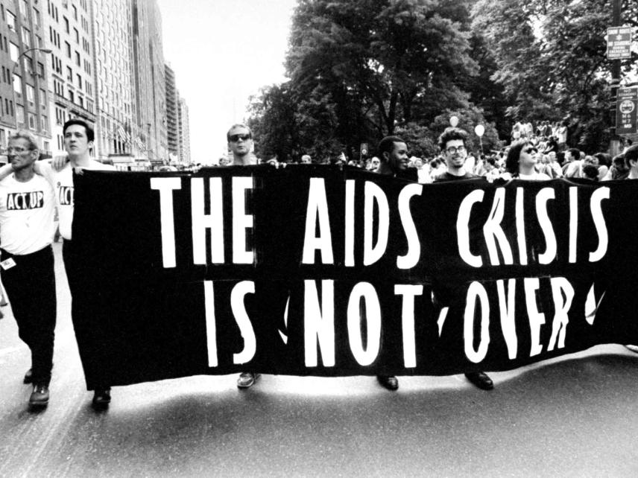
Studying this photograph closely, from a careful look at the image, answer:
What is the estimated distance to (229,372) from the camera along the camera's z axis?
3641 millimetres

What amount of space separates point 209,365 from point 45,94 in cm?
6165

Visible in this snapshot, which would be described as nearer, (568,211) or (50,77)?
(568,211)

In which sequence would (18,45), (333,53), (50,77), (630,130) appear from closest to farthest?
1. (630,130)
2. (333,53)
3. (18,45)
4. (50,77)

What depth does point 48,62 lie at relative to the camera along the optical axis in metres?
56.9

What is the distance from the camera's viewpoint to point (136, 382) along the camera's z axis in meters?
3.54

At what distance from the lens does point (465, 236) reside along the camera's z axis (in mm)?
3909

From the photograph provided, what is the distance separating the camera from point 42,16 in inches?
2192

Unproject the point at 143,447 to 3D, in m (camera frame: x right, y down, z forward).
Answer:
(-1.01, 1.20, 2.95)

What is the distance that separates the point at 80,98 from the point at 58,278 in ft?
238

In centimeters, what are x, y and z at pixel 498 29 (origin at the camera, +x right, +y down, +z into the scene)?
(883, -1034, 2544)

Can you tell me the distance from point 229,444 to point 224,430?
0.57 feet

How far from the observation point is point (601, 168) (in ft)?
37.5

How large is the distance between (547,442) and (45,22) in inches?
2673

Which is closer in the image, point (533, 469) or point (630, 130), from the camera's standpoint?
point (533, 469)

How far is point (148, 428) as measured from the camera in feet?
10.4

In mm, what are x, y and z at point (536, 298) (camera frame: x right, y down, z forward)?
(1688, 461, 4014)

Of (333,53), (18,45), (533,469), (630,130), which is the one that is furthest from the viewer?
(18,45)

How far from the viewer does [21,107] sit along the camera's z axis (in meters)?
48.4

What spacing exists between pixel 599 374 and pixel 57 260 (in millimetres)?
9702

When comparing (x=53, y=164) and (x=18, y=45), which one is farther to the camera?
(x=18, y=45)

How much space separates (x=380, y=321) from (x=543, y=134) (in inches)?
1304

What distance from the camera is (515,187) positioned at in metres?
4.03
